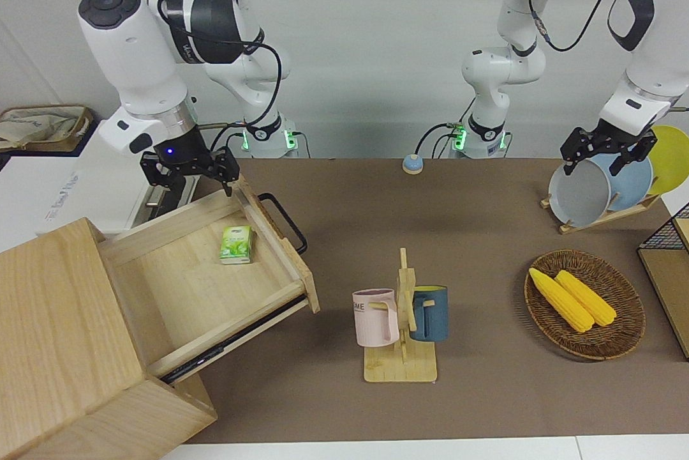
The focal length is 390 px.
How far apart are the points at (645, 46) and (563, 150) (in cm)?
21.0
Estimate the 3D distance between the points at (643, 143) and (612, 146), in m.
0.062
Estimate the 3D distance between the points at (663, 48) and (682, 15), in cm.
4.2
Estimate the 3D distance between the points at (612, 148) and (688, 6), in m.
0.255
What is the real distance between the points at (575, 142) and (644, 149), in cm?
13.0
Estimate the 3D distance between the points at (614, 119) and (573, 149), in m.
0.116
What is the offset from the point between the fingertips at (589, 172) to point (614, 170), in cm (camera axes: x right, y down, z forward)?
4.3, -0.1, -1.2
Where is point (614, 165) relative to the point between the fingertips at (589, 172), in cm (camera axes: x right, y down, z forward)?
4.3, -1.1, -1.2
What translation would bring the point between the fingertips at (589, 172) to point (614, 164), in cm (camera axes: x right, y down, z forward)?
4.4, -1.4, -1.0
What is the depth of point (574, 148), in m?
0.702
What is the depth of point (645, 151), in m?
0.709
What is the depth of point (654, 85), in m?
0.564
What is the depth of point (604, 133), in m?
0.668
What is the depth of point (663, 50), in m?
0.530
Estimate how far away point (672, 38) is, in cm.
51.6
